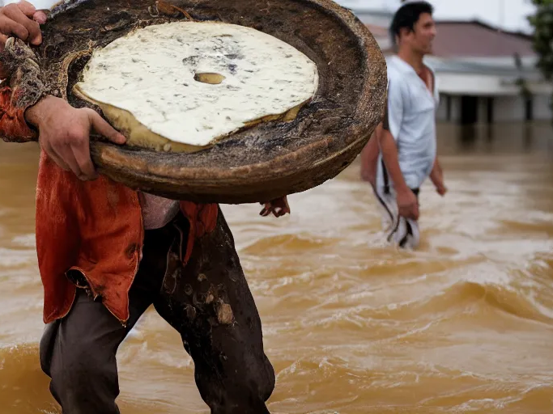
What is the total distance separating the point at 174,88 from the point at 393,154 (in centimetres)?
292

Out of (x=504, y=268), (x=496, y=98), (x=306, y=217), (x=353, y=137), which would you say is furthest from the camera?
(x=496, y=98)

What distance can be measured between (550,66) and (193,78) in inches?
577

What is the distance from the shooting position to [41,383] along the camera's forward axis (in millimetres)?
3429

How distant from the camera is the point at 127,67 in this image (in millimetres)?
2340

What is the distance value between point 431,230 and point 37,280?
3.17 meters

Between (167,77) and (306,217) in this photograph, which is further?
(306,217)

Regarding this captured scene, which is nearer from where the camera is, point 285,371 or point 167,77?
point 167,77

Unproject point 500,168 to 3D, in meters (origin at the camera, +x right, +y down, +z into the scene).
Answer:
(3.07, -0.53, 12.04)

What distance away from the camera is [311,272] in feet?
17.8

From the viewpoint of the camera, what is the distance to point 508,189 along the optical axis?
31.6 feet

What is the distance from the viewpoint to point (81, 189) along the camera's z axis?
7.58 ft

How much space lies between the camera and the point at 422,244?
20.3ft

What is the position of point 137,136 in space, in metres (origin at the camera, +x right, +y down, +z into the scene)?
(-0.33, -0.17, 2.10)

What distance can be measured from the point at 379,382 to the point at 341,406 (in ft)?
0.90

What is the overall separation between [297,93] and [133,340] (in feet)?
7.00

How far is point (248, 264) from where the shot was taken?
18.7 ft

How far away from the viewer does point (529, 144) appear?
16.8 meters

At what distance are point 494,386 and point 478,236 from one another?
3281 mm

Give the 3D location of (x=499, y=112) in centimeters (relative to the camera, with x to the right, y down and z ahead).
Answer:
(643, -273, 2544)

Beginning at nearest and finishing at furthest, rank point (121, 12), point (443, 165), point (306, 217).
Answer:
point (121, 12), point (306, 217), point (443, 165)

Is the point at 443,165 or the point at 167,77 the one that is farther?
the point at 443,165

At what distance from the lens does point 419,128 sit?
526cm
